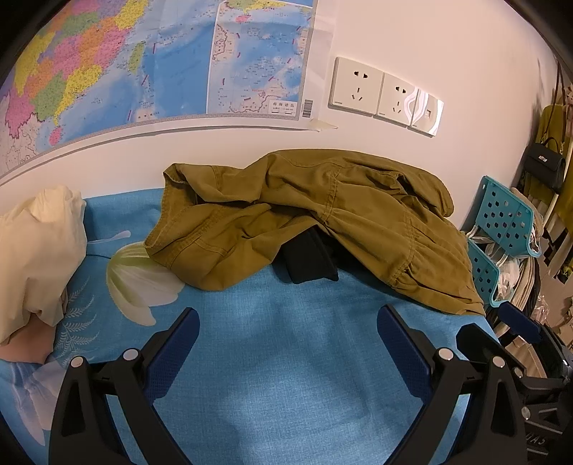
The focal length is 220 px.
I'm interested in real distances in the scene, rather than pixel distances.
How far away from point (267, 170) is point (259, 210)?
0.052 meters

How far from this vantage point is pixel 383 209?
0.249 meters

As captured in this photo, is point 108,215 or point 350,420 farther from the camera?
point 108,215

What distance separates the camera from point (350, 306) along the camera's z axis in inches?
9.60

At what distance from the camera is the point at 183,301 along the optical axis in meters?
0.226

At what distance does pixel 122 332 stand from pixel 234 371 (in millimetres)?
132

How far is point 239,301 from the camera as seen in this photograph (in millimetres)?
234

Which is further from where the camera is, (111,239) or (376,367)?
(111,239)

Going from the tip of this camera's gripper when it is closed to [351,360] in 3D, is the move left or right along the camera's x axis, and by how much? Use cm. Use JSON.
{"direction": "right", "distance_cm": 6.6}

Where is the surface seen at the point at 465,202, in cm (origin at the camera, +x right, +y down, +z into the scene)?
(51.7, -12.8, 47.6)

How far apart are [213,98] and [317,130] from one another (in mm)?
162

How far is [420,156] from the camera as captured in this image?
36.1cm

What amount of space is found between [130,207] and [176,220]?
13.0 centimetres

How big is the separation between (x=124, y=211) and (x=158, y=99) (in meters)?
0.188

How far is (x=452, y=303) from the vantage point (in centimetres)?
21.9

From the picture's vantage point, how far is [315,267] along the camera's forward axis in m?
0.242

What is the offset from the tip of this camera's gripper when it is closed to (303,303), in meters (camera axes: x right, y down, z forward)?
(0.020, 0.028, 0.110)

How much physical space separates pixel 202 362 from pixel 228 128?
0.296 m

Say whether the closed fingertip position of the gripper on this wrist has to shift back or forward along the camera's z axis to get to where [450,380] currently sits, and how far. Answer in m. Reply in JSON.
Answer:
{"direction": "back", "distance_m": 0.079}

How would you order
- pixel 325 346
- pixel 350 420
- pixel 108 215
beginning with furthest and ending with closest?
1. pixel 108 215
2. pixel 325 346
3. pixel 350 420

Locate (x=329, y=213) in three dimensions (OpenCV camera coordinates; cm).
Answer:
(4.7, -3.7, 23.3)

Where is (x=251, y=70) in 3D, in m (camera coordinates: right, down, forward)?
(-0.046, -0.237, 0.225)

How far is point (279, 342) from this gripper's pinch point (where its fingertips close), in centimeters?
9.3

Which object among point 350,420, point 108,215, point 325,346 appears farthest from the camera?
point 108,215

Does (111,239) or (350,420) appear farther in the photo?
(111,239)

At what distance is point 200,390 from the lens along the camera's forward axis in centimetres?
15.2

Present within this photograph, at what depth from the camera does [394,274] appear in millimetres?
226
